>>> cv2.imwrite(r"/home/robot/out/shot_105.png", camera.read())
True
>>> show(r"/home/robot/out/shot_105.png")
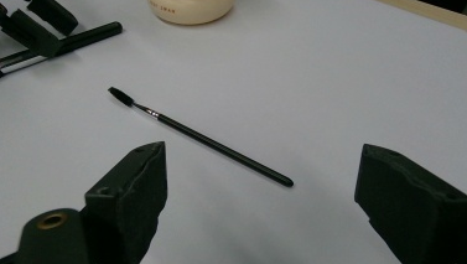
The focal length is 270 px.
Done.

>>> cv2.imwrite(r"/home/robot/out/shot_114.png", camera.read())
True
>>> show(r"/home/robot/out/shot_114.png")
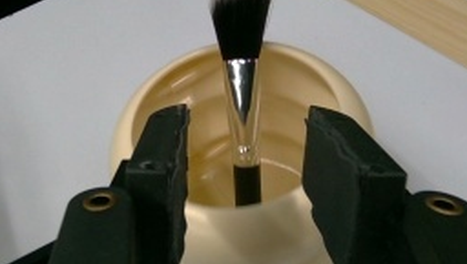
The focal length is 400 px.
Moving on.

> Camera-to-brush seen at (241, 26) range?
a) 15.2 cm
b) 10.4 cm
a
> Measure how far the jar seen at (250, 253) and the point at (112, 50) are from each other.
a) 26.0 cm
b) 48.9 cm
a
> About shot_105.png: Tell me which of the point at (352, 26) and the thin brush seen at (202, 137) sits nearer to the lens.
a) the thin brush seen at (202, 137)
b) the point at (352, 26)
a
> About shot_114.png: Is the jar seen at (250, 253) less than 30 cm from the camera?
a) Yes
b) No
a
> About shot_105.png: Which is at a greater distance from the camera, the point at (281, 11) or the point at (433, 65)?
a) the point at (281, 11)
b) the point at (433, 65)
a
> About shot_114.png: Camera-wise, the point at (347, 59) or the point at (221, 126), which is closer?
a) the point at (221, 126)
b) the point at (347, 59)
a
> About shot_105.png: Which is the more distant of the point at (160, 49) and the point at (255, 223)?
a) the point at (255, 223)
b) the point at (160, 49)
b
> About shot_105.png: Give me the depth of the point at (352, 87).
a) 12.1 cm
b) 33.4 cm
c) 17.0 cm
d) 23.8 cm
d
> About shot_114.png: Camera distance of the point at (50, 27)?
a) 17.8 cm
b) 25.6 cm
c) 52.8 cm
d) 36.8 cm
d
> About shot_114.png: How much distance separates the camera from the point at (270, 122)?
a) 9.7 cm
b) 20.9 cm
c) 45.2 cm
b
